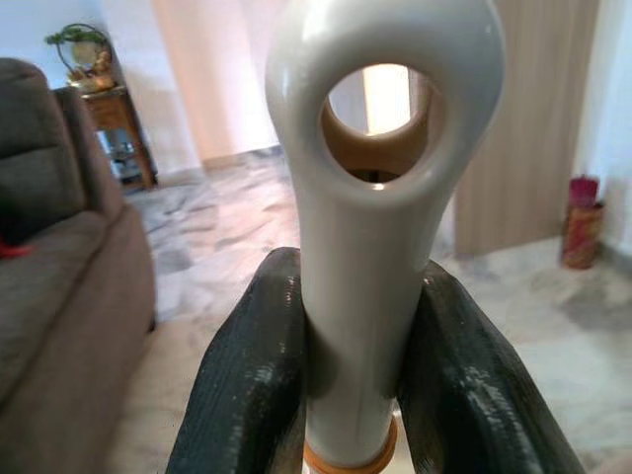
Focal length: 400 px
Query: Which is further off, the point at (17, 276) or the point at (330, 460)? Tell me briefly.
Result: the point at (17, 276)
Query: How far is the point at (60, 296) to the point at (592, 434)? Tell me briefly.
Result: Roughly 1118 millimeters in a straight line.
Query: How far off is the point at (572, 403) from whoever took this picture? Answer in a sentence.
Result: The point at (572, 403) sits about 899 millimeters away.
